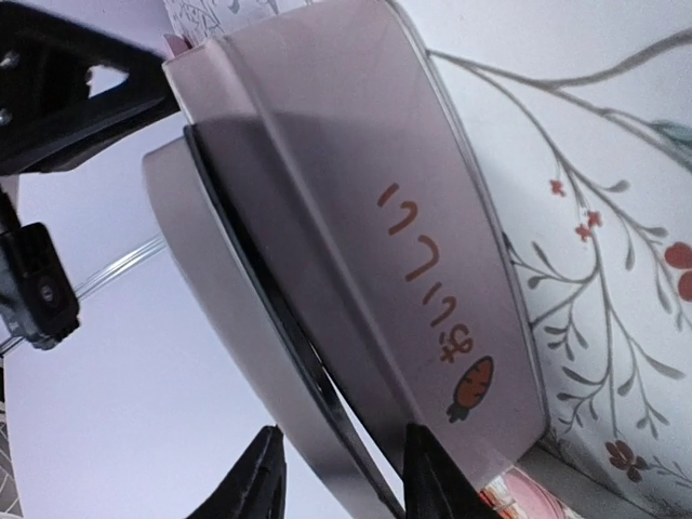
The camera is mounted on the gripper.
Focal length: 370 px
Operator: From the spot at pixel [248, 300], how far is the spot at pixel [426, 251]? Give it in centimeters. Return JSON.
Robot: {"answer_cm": 4.2}
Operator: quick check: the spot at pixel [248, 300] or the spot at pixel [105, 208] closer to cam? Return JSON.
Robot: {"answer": "spot at pixel [248, 300]"}
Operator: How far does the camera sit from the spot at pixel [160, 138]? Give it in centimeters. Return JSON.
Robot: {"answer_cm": 72.8}
